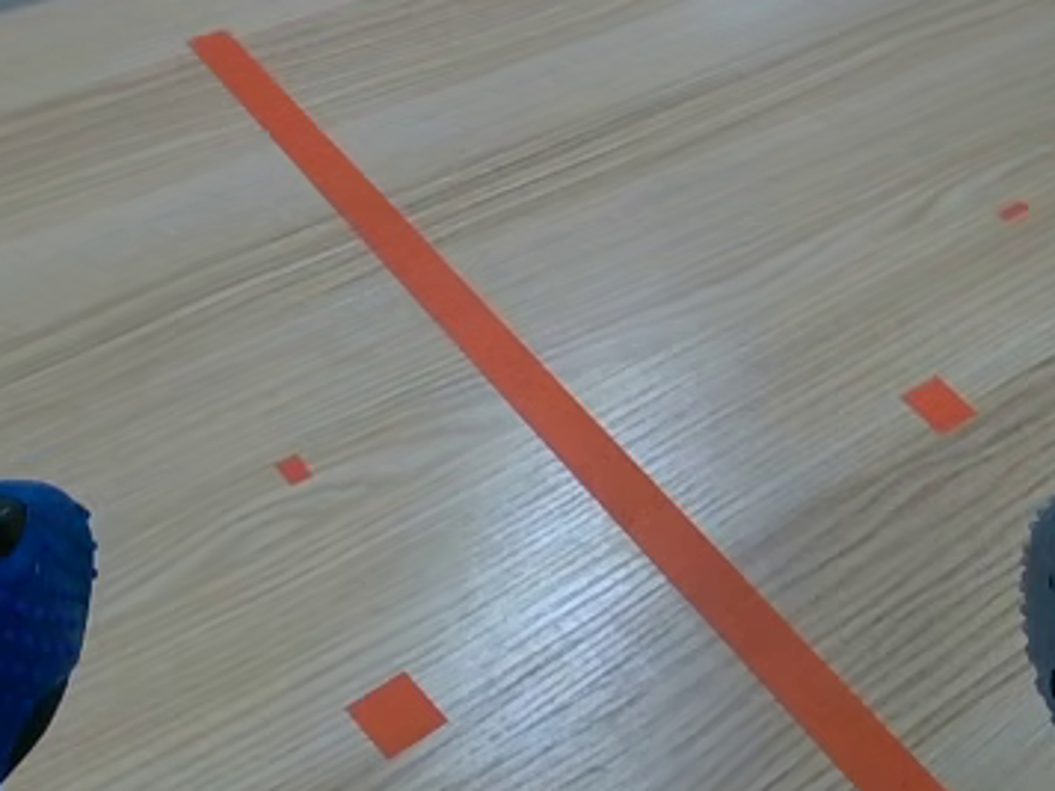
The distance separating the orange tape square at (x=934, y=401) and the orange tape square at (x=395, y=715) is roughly 8.6 inches.
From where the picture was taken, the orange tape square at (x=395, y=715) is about 12.5 inches away.
